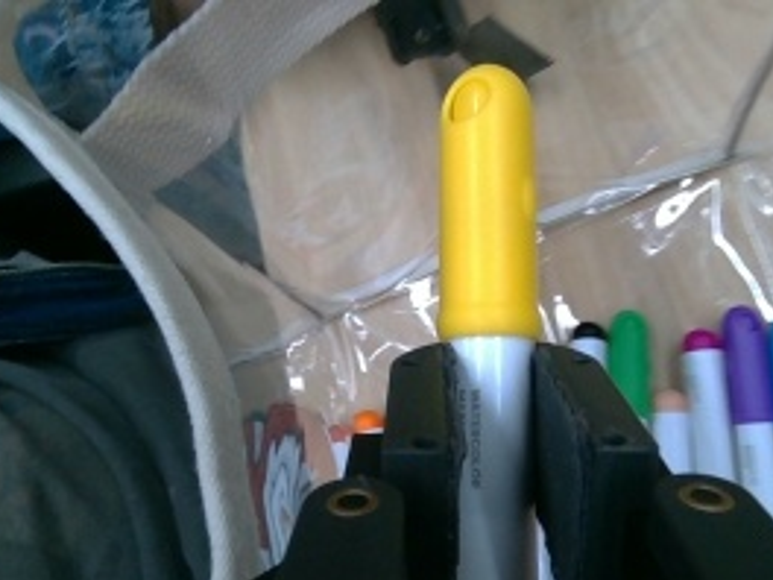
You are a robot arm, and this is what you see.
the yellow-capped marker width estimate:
0.8 inches
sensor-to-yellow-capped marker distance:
4.7 inches
